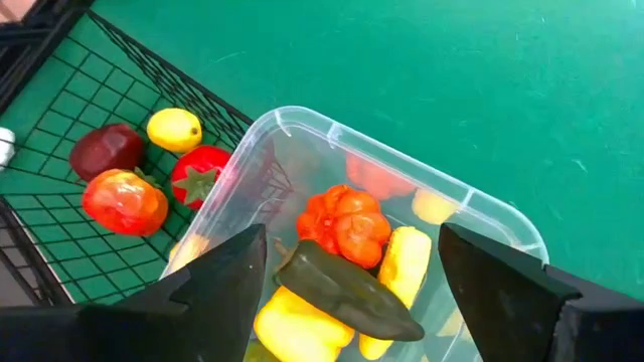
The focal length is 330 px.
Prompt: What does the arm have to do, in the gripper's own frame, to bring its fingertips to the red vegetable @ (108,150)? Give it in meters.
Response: Left 0.250 m / down 0.036 m / forward 0.246 m

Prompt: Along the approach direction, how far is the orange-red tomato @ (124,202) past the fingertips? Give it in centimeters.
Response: About 18.7 cm

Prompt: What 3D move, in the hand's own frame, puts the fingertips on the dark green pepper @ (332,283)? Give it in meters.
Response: Left 0.008 m / down 0.082 m / forward 0.081 m

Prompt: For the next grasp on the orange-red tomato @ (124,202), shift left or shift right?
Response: Left

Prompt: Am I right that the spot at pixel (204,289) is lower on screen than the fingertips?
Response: Yes

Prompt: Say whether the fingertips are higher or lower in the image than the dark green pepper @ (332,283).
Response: Higher

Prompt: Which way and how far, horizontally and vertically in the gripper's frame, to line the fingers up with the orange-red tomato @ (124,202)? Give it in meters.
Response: Left 0.206 m / down 0.072 m

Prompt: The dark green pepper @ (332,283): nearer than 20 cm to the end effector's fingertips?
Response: Yes

